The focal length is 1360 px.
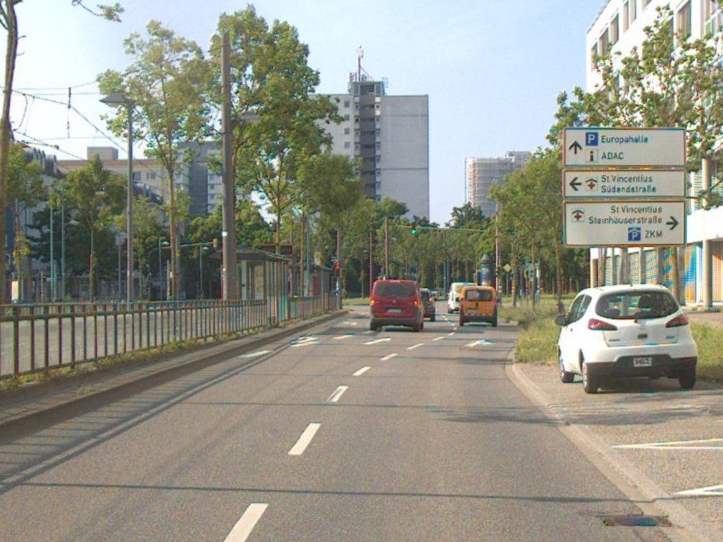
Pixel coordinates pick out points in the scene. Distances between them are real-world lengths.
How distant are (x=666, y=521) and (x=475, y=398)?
31.6ft

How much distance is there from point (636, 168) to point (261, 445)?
1853 centimetres

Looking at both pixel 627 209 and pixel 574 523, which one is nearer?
pixel 574 523

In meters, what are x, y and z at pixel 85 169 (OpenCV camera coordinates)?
(-14.25, -5.01, 70.92)

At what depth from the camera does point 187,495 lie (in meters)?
10.2

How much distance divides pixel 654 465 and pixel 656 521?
8.63 ft

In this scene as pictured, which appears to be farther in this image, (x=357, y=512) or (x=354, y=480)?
(x=354, y=480)

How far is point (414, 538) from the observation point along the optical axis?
8.59m

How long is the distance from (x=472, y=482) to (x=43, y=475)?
3.49 metres

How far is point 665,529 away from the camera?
29.7 ft

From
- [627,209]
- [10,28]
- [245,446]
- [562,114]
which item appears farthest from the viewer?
[562,114]

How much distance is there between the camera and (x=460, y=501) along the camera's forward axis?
33.2 ft

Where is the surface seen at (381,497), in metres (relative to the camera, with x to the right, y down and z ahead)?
(0.15, 1.64, 10.30)

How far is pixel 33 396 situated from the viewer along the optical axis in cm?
1688

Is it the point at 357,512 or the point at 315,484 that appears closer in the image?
the point at 357,512

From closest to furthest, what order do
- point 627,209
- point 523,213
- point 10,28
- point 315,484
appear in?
point 315,484, point 10,28, point 627,209, point 523,213

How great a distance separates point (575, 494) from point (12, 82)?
10.9 m

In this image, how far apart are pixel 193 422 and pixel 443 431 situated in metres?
2.88

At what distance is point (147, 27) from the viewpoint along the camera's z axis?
3247 cm

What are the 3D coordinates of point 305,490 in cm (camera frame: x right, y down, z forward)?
(-43, 163, 1061)

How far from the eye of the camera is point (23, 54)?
18.4 meters

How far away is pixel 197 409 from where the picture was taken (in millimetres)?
17269

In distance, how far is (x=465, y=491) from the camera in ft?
34.9
